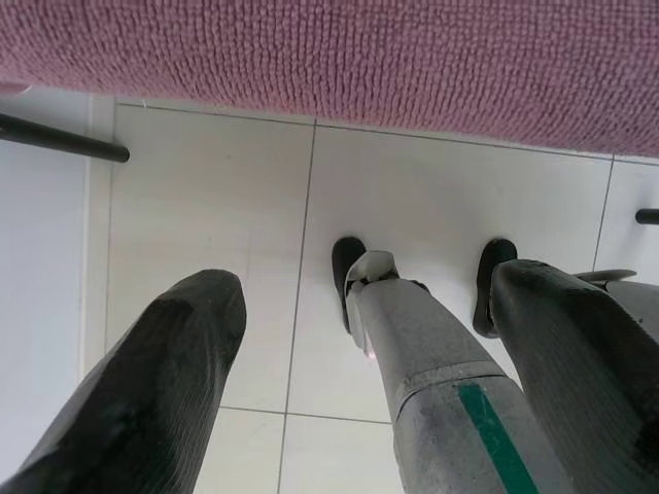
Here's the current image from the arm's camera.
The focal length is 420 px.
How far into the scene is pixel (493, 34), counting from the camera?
About 104 mm.
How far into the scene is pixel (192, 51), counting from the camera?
About 110 mm.
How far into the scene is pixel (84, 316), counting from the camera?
About 749 mm.
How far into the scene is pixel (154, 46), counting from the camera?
About 112 mm.
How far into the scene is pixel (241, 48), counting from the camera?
About 109 mm.
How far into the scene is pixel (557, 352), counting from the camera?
About 73 mm.
